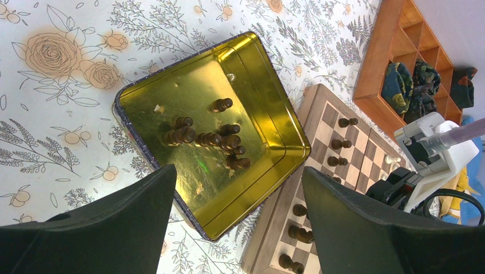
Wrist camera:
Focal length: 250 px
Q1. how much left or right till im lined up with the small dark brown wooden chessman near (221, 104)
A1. left by 0.024 metres

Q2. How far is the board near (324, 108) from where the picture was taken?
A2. 0.374 metres

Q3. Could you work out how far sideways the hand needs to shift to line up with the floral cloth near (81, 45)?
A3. left by 0.153 metres

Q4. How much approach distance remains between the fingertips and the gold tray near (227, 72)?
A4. 0.182 metres

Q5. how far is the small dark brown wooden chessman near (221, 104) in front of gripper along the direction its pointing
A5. 0.136 metres

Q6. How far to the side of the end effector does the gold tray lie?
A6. left by 0.018 metres

